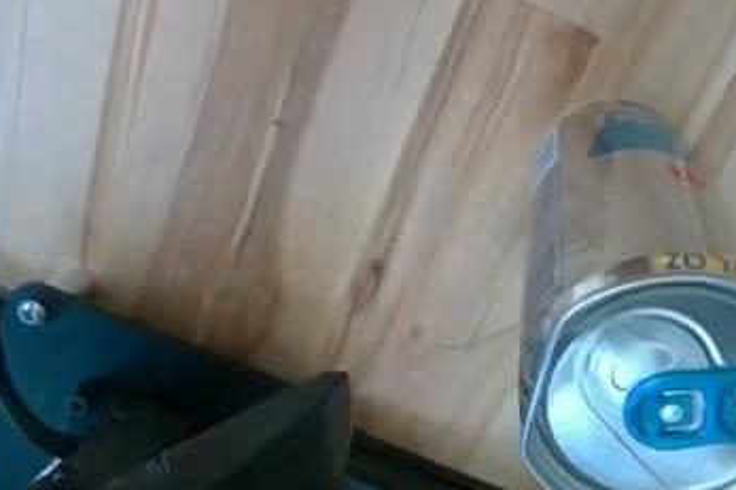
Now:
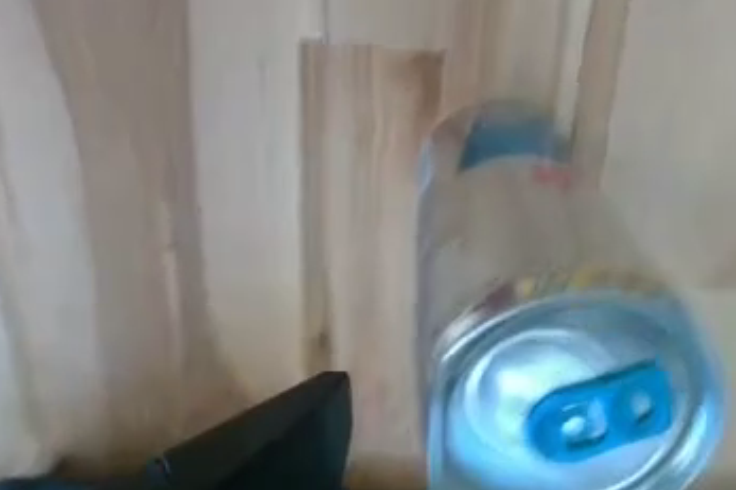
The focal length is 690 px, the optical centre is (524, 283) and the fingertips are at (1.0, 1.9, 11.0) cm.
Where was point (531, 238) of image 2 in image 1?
[668, 222]
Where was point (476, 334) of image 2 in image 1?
[605, 295]
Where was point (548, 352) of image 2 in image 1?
[667, 332]
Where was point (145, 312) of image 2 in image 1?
[228, 177]
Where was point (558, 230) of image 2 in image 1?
[695, 224]
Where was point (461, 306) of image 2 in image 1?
[591, 259]
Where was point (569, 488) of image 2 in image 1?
[646, 476]
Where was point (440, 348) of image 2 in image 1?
[563, 302]
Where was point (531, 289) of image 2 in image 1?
[667, 265]
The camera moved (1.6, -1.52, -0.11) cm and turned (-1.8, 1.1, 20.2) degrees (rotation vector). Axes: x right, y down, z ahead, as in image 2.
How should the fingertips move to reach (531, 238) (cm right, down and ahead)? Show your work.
Same point in image 1: (668, 222)
Lens distortion: small
With the camera's turn undone = (668, 222) rotated by (1.8, -1.1, -20.2) degrees = (621, 157)
Disparity in x = 621 - 531 = 90 px
Pixels from centre = 621 - 524 = 97 px
Depth = (focal length * move right - pixels from centre * move ahead) / disparity = (690 * 1.6 - 97 * (-0.11)) / 90 = (1104 - (-10.67)) / 90 = 1114.67 / 90 = 12.4 cm
Right of the camera = (x - centre x) * depth / focal length = (531 - 524) * 12.4 / 690 = 0.1 cm
Down from the camera = (y - centre y) * depth / focal length = (238 - 283) * 12.4 / 690 = -0.8 cm
From the fingertips = (right, down, depth) - fingertips = (0.1, -0.8, 12.4) - (1.0, 1.9, 11.0) = (-0.9, -2.7, 1.4) cm
Between the fingers? no
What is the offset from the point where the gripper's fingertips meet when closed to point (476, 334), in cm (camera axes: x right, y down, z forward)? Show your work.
Same point in image 1: (605, 295)
Lens distortion: small
With the camera's turn undone = (605, 295) rotated by (1.8, -1.1, -20.2) degrees = (587, 247)
Disparity in x = 587 - 476 = 111 px
Pixels from centre = 587 - 524 = 63 px
Depth = (focal length * move right - pixels from centre * move ahead) / disparity = (690 * 1.6 - 63 * (-0.11)) / 111 = (1104 - (-6.93)) / 111 = 1110.93 / 111 = 10.0 cm
Right of the camera = (x - centre x) * depth / focal length = (476 - 524) * 10.0 / 690 = -0.7 cm
Down from the camera = (y - centre y) * depth / focal length = (334 - 283) * 10.0 / 690 = 0.7 cm
From the fingertips = (right, down, depth) - fingertips = (-0.7, 0.7, 10.0) - (1.0, 1.9, 11.0) = (-1.7, -1.2, -1.0) cm
Between the fingers? maybe
